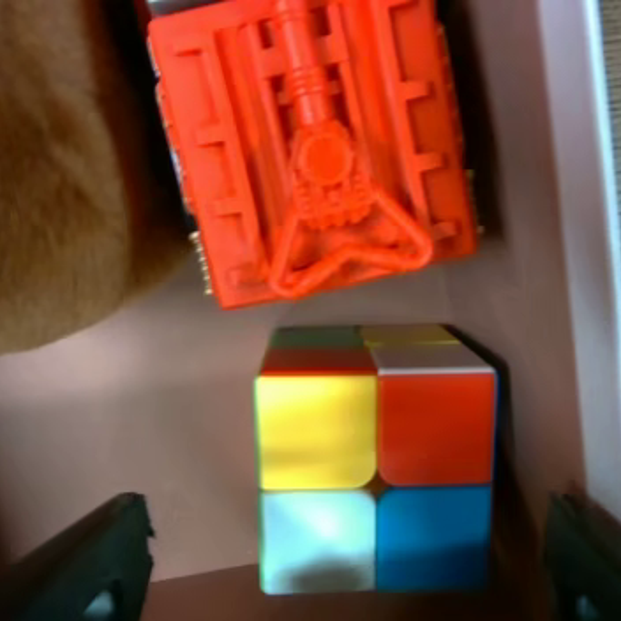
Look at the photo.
pre-approach TCP alignment for the cube at (374, 394):
Right by 0.006m, up by 0.009m
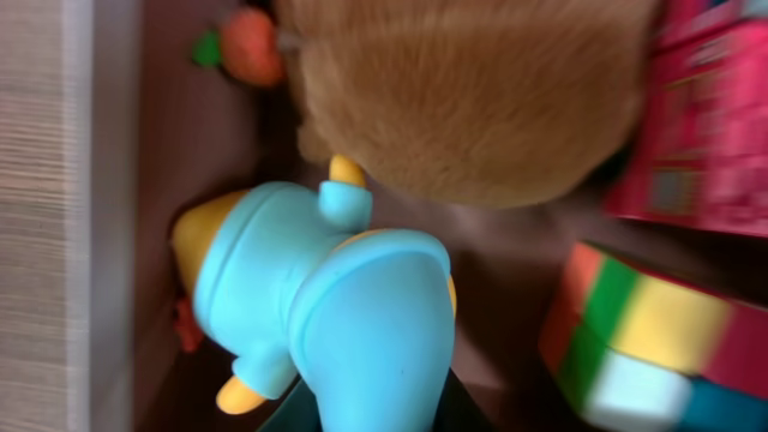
pre-approach TCP alignment for the brown plush:
Right by 0.021m, up by 0.058m
